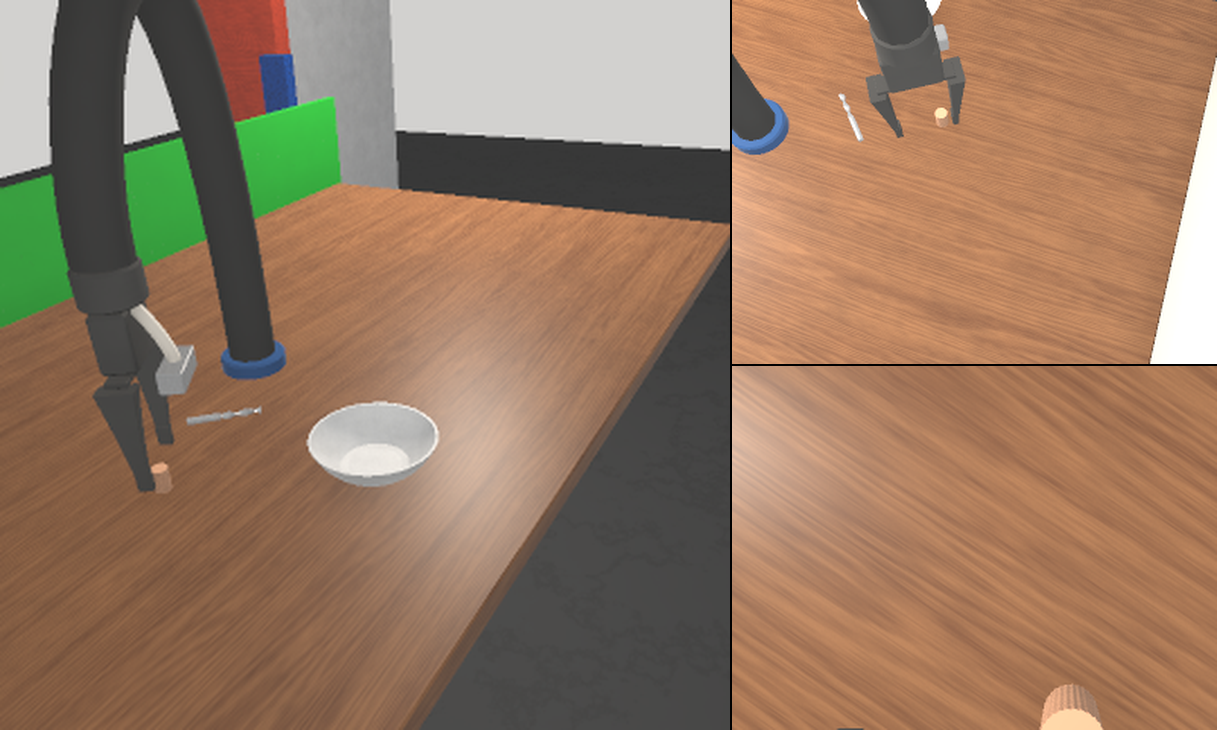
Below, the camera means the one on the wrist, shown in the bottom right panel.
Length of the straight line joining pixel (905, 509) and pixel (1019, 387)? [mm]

Looks like 57 mm.

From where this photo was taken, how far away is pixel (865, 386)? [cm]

About 15 cm.

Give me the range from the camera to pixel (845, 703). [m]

Somewhere near 0.14 m.

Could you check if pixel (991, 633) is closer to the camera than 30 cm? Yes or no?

Yes

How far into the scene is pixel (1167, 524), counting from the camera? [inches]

That's 5 in.

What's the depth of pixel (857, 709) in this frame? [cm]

It's roughly 14 cm from the lens.

